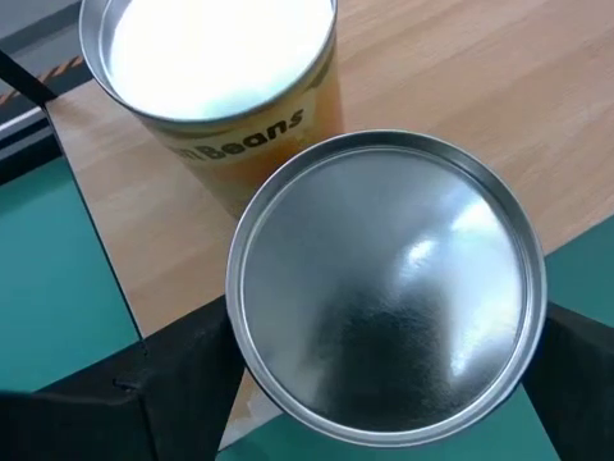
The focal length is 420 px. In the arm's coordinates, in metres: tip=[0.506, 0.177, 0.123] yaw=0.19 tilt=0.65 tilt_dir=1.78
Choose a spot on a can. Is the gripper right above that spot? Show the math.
Can: at (385, 287)
Where the gripper would land: (379, 306)
Error right in the picture ≈ -0.001 m
Error up in the picture ≈ 0.000 m
Picture right, in the arm's axes = (cos(yaw), sin(yaw)) = (cos(0.19), sin(0.19)) = (0.982, 0.189)
Picture up, in the arm's axes = (-sin(yaw), cos(yaw)) = (-0.189, 0.982)
Move = error right × picture right + error up × picture up = -0.001 × (0.982, 0.189) + 0.000 × (-0.189, 0.982) = (-0.001, 0.000) m
Goal = tip + move = (0.506, 0.177) + (-0.001, 0.000) = (0.505, 0.177) m
Length of the move = √((-0.001)² + 0.000²) = 0.001 m
Lined up (within 0.02 m)? 0.001 < 0.02, so yes
